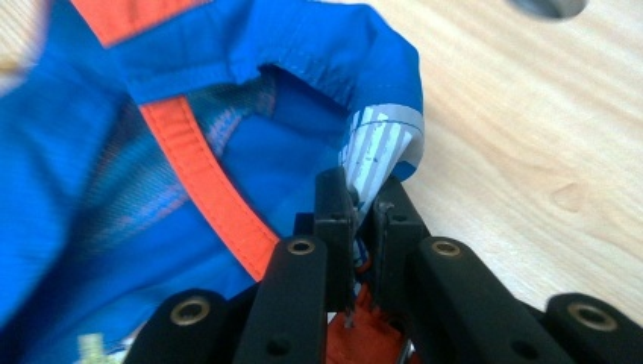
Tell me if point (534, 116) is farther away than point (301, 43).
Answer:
yes
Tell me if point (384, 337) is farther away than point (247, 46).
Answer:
no
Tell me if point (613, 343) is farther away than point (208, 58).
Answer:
no
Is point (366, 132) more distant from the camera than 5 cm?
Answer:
yes
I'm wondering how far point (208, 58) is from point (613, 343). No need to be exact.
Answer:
It's about 13 cm.
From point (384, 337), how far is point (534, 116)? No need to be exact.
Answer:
About 13 cm apart.
